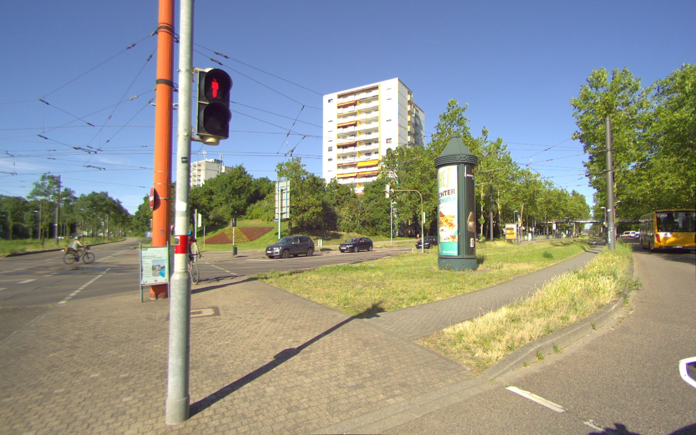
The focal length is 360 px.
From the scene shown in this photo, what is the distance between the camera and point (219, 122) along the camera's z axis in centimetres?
305

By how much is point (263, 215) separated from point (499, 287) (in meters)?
45.0

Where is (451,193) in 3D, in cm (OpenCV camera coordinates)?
(393, -99, 1396)

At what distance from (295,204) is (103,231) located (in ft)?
159

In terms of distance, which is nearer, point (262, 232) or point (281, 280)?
point (281, 280)

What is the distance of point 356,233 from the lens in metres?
60.2

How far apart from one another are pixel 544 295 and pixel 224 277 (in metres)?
10.2

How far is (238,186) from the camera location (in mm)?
62948

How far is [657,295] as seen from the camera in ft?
26.7

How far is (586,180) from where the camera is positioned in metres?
62.8

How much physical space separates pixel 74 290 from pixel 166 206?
412cm

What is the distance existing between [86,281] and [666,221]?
117 feet

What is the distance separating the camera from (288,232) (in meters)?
53.8

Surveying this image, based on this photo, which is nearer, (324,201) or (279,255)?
(279,255)

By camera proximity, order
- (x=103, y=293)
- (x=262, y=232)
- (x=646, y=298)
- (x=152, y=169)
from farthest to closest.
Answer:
(x=262, y=232) > (x=103, y=293) > (x=152, y=169) > (x=646, y=298)

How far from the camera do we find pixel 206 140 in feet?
10.2

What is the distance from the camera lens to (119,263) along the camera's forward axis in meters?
20.6

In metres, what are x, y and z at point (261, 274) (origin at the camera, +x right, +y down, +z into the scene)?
(-3.34, 1.96, 13.30)

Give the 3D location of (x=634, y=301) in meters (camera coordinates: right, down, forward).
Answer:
(6.02, 1.65, 7.57)

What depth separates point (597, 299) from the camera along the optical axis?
6.91m

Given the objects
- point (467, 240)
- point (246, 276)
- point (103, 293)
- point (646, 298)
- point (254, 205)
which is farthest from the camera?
point (254, 205)

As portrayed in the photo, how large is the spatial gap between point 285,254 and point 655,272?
20.9 m

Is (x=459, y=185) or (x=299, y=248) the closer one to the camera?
(x=459, y=185)
